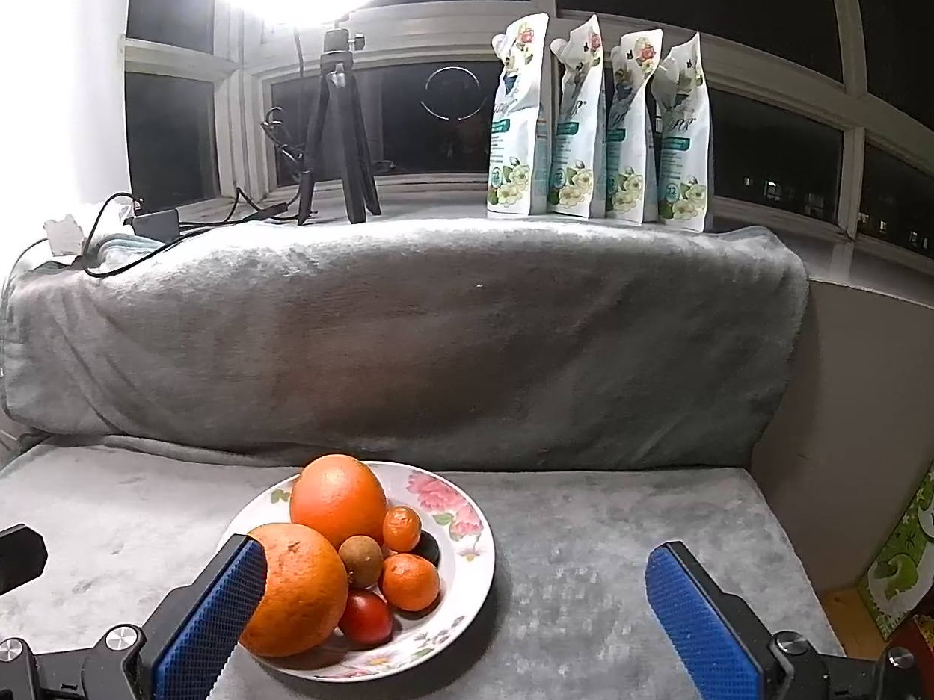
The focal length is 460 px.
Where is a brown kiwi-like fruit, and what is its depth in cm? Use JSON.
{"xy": [361, 561], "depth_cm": 24.1}
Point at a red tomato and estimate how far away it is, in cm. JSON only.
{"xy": [366, 617], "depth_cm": 23.1}
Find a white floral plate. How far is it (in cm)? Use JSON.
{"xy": [461, 499], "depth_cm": 31.0}
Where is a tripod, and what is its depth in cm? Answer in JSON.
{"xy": [348, 126], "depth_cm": 35.9}
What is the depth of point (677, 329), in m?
0.311
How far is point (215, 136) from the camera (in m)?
0.859
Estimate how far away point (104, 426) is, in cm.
41.1
